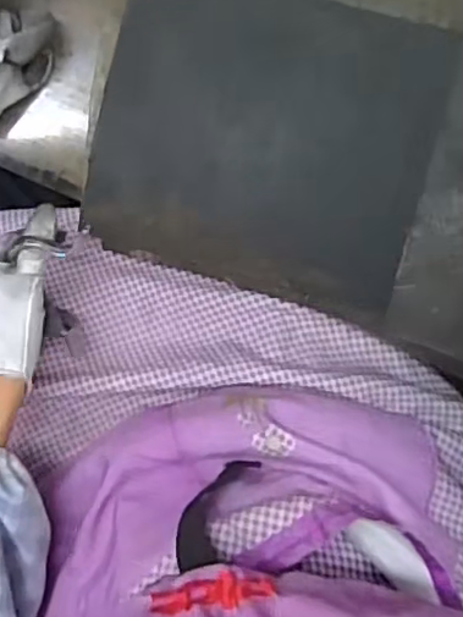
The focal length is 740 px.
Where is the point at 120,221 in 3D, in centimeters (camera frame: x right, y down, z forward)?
(-7.3, -5.8, 47.6)

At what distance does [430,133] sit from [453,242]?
7.0 centimetres

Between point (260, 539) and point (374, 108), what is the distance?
0.264m

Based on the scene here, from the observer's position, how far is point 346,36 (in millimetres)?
461

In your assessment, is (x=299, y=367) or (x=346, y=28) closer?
(x=346, y=28)

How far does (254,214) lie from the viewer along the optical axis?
18.77 inches

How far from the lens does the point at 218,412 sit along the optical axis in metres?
0.472

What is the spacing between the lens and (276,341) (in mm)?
527

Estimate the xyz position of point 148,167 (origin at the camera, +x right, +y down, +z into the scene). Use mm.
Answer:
(-54, -91, 469)

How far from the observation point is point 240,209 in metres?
0.476

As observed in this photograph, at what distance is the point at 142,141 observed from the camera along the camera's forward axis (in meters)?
0.466

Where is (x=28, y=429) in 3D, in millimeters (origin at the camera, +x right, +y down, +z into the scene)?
(-146, 85, 527)

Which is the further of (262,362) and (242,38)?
(262,362)

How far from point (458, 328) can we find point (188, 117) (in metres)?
0.217

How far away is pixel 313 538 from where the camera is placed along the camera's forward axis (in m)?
0.415

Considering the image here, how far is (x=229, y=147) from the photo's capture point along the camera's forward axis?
47.1 cm

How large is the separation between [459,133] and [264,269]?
0.147m

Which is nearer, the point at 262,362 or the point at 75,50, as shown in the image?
the point at 75,50

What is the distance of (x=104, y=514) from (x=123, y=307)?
149 millimetres

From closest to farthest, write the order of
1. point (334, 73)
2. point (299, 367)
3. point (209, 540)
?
point (209, 540)
point (334, 73)
point (299, 367)

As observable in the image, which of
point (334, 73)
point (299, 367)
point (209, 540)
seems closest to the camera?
point (209, 540)

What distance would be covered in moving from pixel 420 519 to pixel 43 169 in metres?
0.313

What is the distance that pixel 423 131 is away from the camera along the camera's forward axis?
476 millimetres
